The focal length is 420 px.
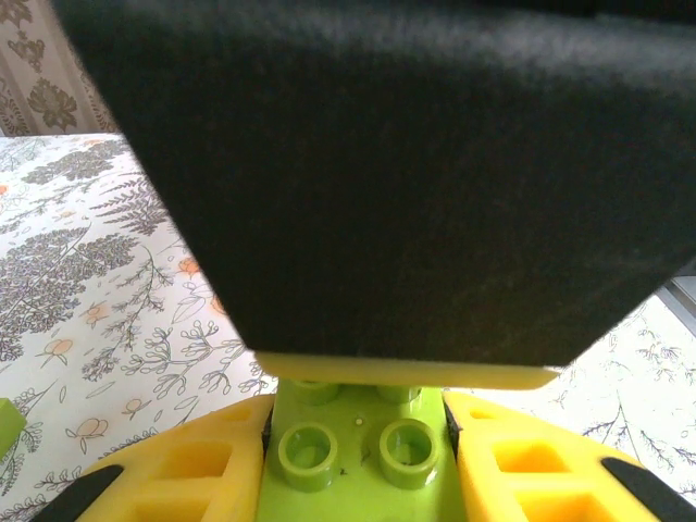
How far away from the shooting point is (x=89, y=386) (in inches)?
8.47

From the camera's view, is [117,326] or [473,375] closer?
[473,375]

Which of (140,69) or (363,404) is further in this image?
(363,404)

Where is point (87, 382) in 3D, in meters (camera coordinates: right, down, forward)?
(-0.137, 0.063, 0.218)

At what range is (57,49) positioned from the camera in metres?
0.562

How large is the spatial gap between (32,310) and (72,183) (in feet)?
0.690

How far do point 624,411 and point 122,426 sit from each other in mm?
232

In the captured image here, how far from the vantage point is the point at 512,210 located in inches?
1.40

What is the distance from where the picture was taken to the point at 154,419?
0.198 m

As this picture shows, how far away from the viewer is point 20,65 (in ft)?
1.888

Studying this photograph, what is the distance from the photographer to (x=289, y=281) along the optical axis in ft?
0.133

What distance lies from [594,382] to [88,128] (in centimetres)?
71.2

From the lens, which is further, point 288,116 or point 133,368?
point 133,368

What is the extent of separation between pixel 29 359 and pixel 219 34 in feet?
0.901

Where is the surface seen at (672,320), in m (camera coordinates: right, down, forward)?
(0.182, 0.033, 0.237)

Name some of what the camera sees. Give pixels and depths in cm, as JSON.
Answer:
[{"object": "green block", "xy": [356, 419], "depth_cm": 7.3}]

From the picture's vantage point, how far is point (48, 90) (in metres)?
0.594

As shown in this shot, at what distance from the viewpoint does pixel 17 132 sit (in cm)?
63.0
